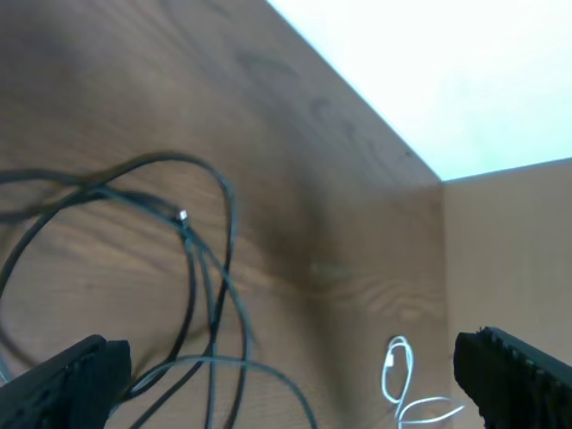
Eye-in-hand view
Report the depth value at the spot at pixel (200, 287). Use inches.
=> roughly 14 in
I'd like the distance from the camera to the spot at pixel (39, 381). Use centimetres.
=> roughly 7 cm
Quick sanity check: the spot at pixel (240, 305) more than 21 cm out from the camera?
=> yes
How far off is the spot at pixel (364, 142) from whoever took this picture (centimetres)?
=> roughly 64 cm
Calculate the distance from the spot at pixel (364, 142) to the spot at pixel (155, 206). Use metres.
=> roughly 0.42 m
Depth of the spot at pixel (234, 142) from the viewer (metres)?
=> roughly 0.40 m
